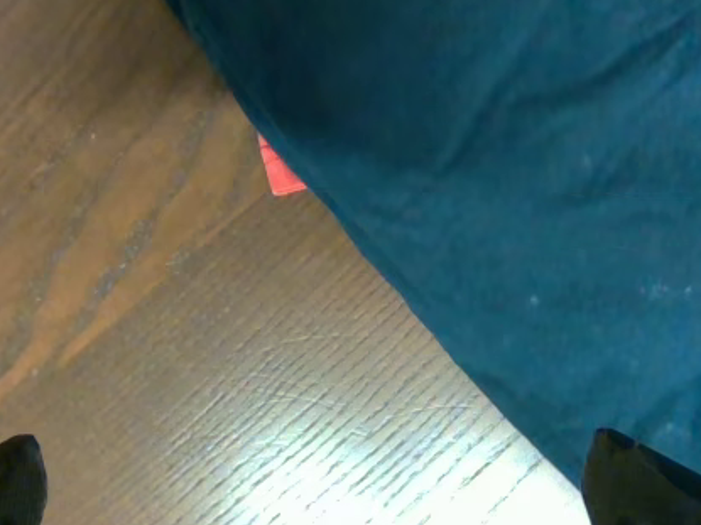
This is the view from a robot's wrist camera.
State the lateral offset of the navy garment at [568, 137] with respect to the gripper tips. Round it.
10 cm right.
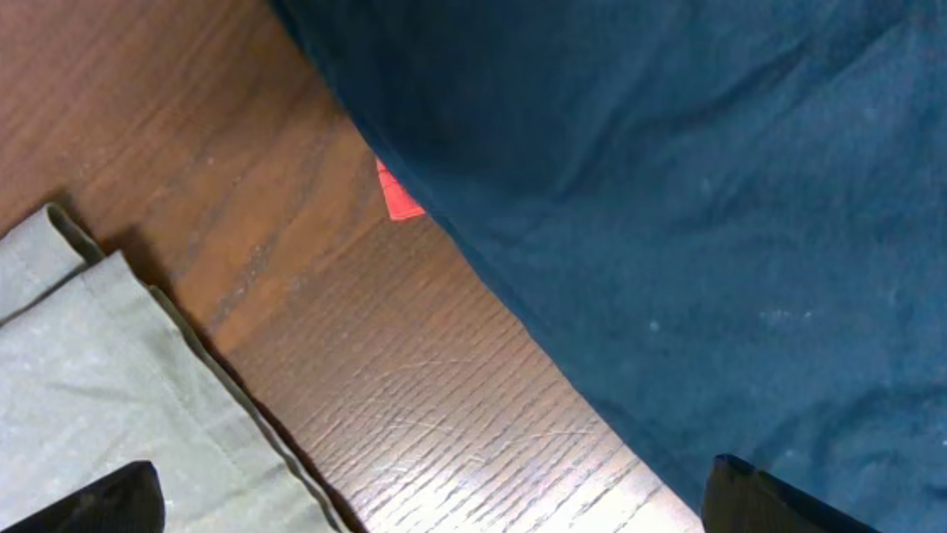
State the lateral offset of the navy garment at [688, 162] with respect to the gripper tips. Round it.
9 cm right.
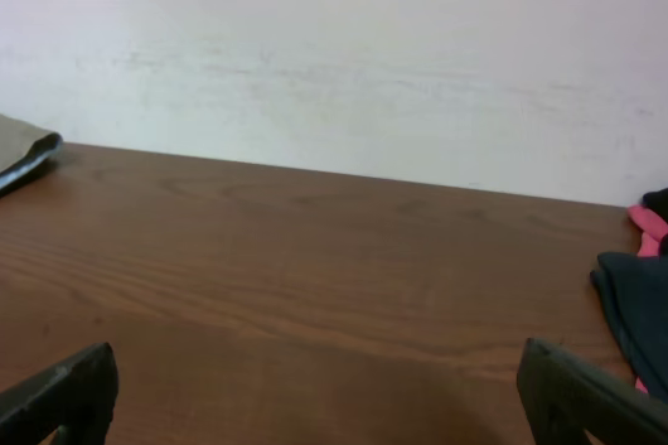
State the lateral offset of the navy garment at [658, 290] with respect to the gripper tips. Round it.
31 cm right.
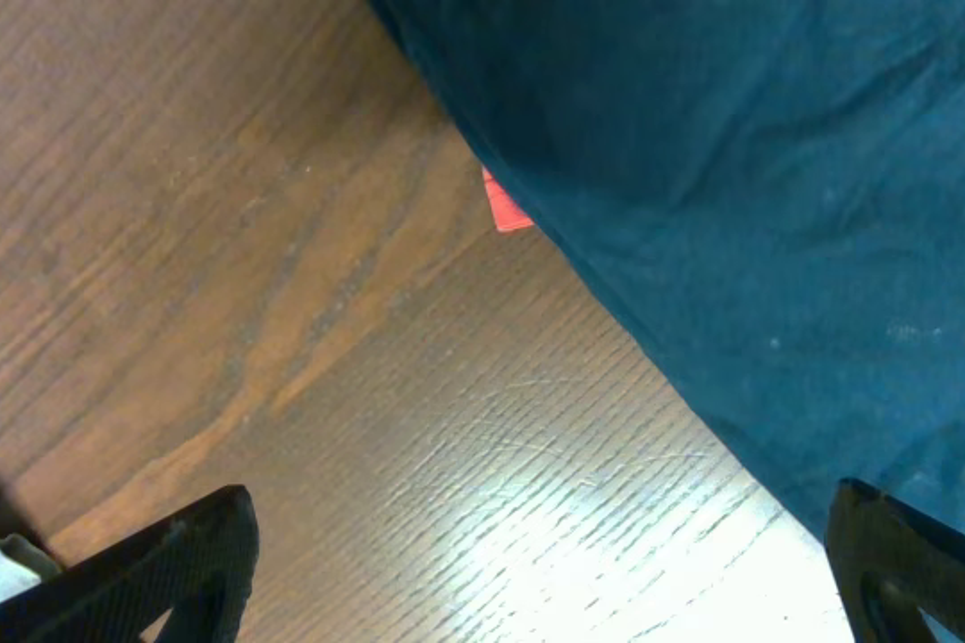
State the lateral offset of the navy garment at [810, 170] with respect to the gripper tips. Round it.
10 cm right.
